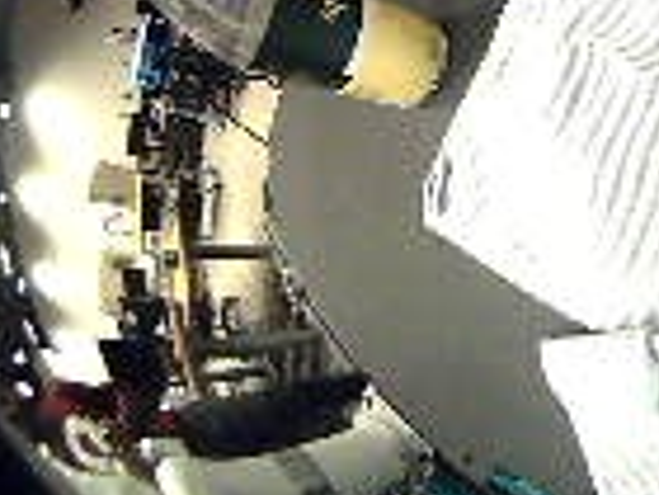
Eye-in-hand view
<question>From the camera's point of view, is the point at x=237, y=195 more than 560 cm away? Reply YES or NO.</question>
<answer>NO</answer>
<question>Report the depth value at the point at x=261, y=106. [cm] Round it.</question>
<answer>About 324 cm.</answer>
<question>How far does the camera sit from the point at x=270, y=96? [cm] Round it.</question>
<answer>I'd estimate 304 cm.</answer>
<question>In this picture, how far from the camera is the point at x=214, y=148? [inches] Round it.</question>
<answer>Approximately 180 in.</answer>
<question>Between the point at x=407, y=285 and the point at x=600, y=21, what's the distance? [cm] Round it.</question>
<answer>Just about 27 cm.</answer>
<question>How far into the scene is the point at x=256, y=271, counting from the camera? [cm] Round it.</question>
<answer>That's 305 cm.</answer>
